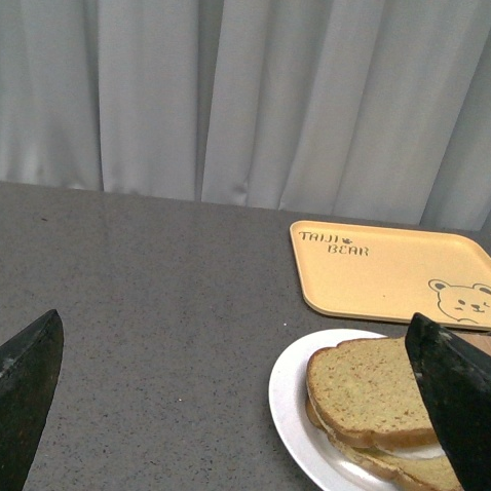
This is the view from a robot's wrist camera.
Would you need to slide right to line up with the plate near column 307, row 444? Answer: yep
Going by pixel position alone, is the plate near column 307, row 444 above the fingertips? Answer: nope
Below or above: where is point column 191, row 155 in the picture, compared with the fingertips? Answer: above
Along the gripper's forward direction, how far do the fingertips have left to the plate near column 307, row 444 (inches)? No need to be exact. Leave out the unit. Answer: 5
